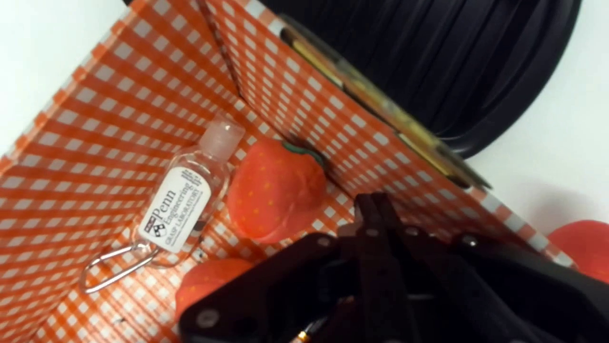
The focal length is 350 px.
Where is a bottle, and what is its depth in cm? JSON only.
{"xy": [193, 185], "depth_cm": 20.0}
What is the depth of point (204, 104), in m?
0.193
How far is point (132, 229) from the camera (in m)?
0.227
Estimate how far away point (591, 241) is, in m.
0.173
